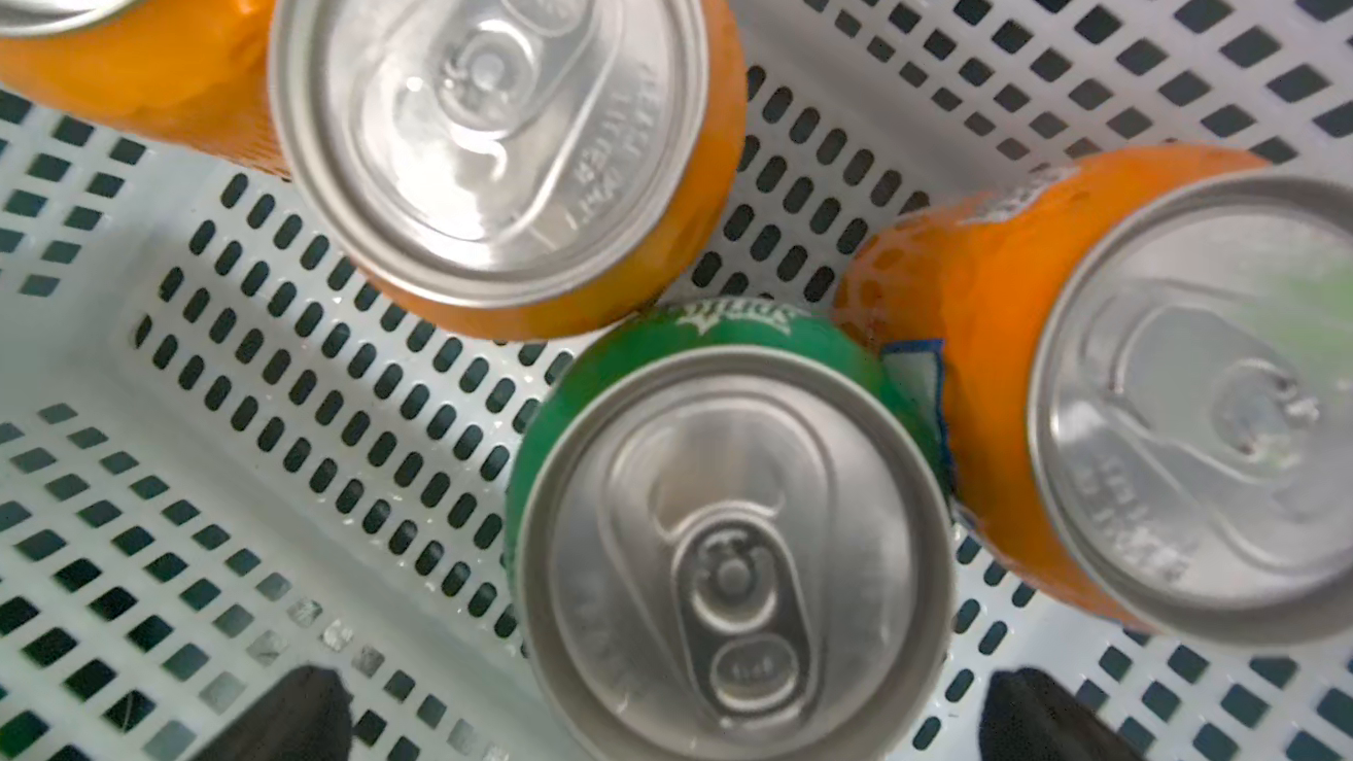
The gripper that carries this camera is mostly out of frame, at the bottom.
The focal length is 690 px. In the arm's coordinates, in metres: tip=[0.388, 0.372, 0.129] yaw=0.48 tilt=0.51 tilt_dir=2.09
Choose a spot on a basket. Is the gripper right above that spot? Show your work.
Basket: at (64, 462)
Where the gripper would land: (652, 715)
Gap right in the picture ≈ -0.155 m
Gap up in the picture ≈ 0.019 m
Picture right, in the arm's axes = (cos(yaw), sin(yaw)) = (cos(0.48), sin(0.48)) = (0.887, 0.462)
Picture up, in the arm's axes = (-sin(yaw), cos(yaw)) = (-0.462, 0.887)
Move = gap right * picture right + gap up * picture up = -0.155 * (0.887, 0.462) + 0.019 * (-0.462, 0.887) = (-0.146, -0.055) m
Goal = tip + move = (0.388, 0.372) + (-0.146, -0.055) = (0.242, 0.317) m
Distance to move = sqrt((-0.146)^2 + (-0.055)^2) = 0.156 m
Lined up (within 0.02 m)? 0.156 >= 0.02, so no
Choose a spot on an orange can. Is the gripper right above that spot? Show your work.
Orange can: at (510, 67)
Where the gripper would land: (652, 715)
Gap right in the picture ≈ -0.018 m
Gap up in the picture ≈ 0.079 m
Picture right, in the arm's axes = (cos(yaw), sin(yaw)) = (cos(0.48), sin(0.48)) = (0.887, 0.462)
Picture up, in the arm's axes = (-sin(yaw), cos(yaw)) = (-0.462, 0.887)
Move = gap right * picture right + gap up * picture up = -0.018 * (0.887, 0.462) + 0.079 * (-0.462, 0.887) = (-0.052, 0.062) m
Goal = tip + move = (0.388, 0.372) + (-0.052, 0.062) = (0.336, 0.434) m
Distance to move = sqrt((-0.052)^2 + 0.062^2) = 0.081 m
Lined up (within 0.02 m)? 0.081 >= 0.02, so no
